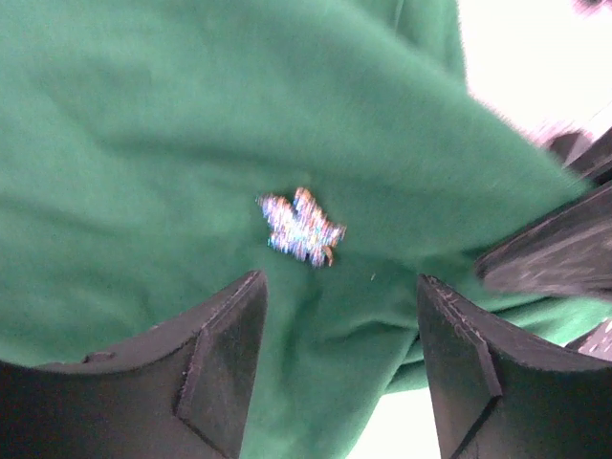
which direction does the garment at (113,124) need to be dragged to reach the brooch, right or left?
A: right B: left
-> A
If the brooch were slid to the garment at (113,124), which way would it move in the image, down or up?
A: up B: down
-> A
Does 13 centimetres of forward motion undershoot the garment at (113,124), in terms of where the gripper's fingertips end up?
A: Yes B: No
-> B
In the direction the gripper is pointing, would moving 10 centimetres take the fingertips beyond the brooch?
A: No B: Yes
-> B
